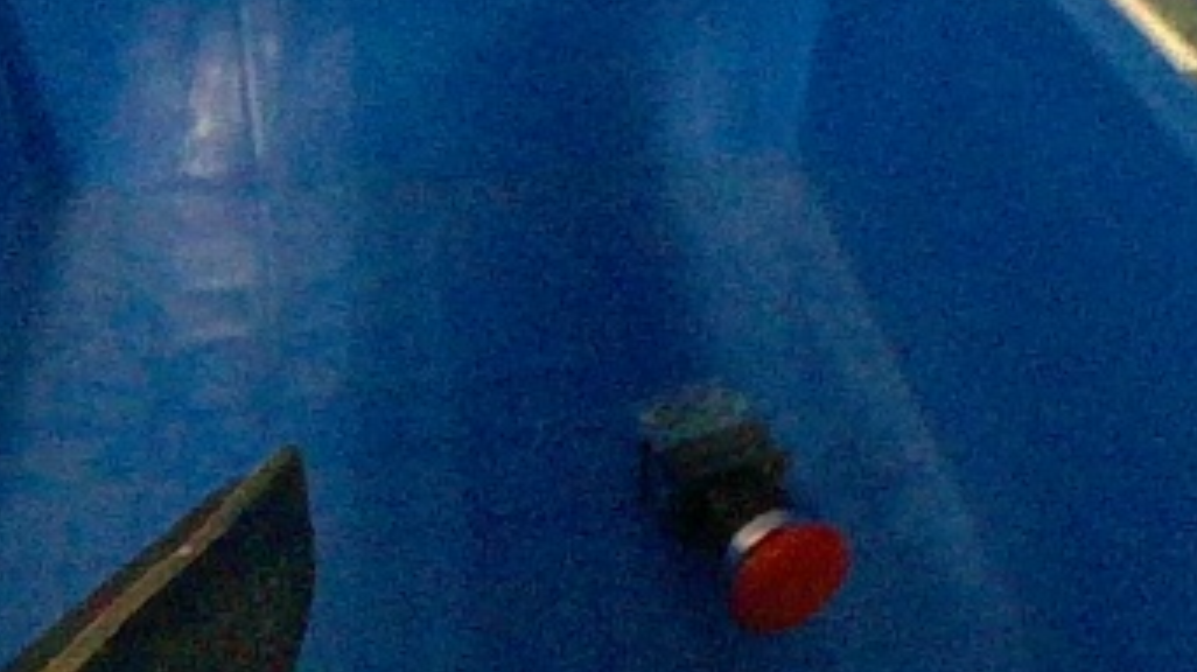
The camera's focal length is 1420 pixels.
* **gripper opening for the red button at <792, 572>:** 4 centimeters.
